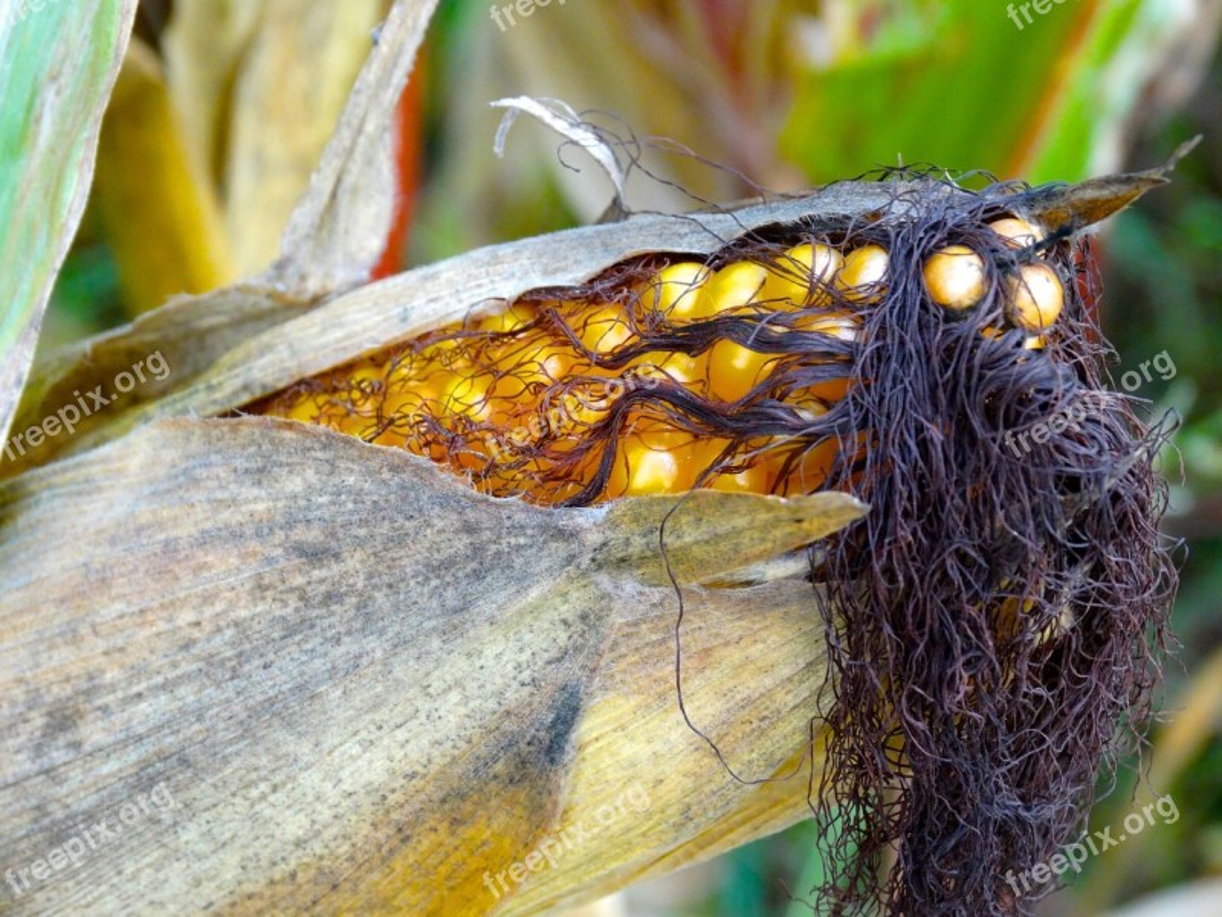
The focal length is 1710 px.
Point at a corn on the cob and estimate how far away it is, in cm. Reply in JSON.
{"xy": [605, 358], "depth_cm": 19.5}
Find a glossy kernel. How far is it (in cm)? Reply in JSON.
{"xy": [802, 277], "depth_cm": 18.7}
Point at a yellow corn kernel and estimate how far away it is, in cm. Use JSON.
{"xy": [656, 463], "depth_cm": 18.9}
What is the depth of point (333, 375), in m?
0.212
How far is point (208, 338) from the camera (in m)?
0.227
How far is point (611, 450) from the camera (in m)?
0.188
